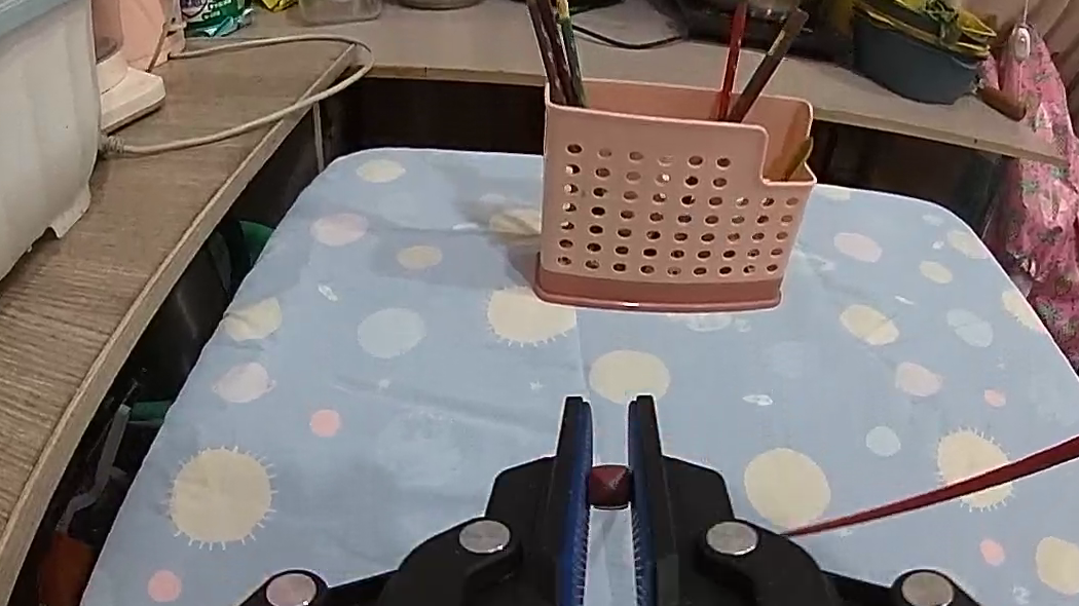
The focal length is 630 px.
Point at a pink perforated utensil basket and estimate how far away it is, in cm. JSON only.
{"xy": [661, 206], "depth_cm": 40.9}
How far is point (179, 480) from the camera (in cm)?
27.5
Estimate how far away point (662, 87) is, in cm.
42.8
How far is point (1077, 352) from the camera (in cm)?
93.4
